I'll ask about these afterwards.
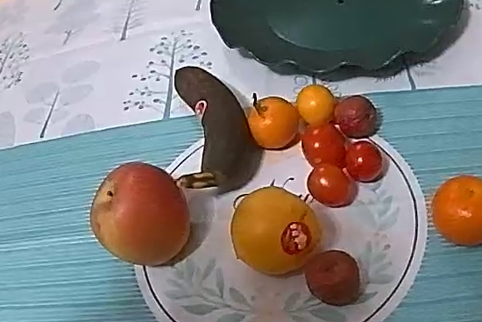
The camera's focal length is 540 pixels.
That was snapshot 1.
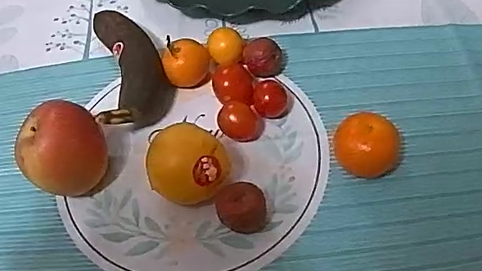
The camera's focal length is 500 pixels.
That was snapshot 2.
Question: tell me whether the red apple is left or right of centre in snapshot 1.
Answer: Left

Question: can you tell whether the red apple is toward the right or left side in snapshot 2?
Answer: Left

